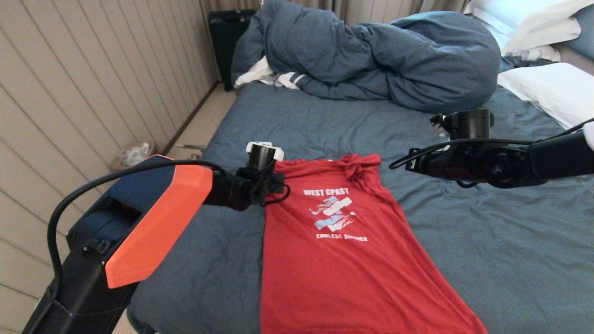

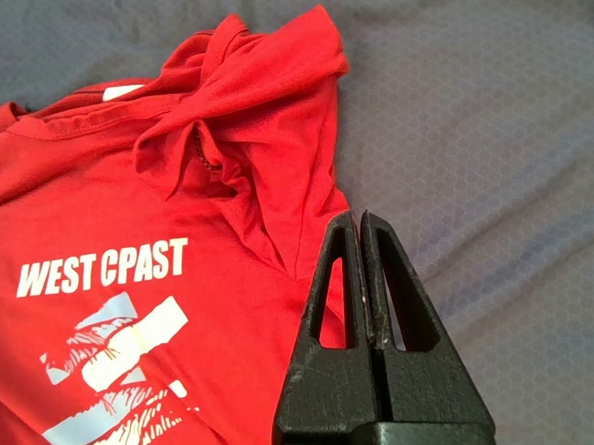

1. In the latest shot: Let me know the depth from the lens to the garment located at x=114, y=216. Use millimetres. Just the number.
289
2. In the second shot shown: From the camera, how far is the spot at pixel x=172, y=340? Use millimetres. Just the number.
266
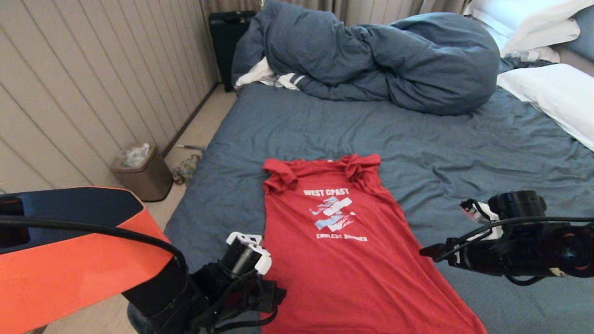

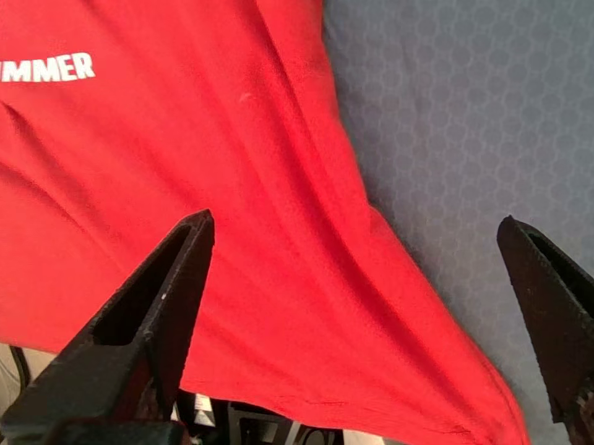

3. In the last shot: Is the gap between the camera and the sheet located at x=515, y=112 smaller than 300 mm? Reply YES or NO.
YES
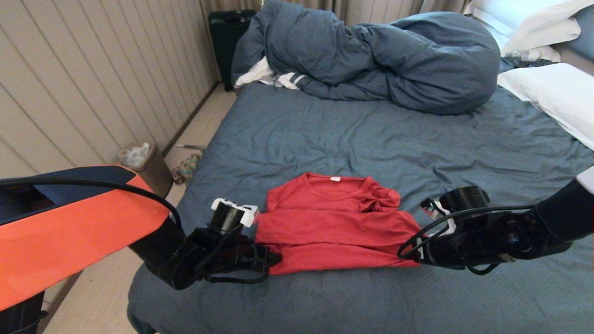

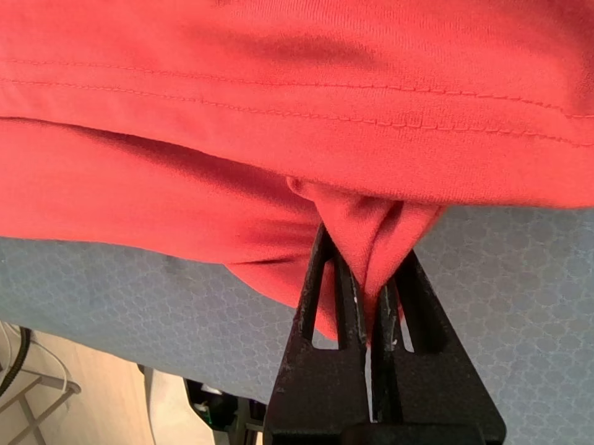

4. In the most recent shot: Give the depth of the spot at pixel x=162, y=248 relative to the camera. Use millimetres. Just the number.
153
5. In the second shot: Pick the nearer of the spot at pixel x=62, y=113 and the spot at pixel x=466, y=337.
spot at pixel x=466, y=337
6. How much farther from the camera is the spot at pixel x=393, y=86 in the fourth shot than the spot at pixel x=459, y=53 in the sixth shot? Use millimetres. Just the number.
59
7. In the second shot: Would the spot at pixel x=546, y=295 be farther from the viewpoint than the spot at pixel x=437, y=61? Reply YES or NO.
NO
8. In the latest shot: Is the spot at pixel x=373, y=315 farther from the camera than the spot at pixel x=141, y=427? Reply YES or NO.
NO
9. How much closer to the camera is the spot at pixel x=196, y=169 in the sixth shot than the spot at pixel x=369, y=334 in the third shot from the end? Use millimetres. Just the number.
57
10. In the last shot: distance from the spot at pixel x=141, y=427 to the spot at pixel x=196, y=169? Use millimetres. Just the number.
1514
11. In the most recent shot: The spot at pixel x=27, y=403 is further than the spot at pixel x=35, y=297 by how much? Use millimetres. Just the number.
1252
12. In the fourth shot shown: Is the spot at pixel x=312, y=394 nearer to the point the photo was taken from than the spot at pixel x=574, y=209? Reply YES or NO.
NO
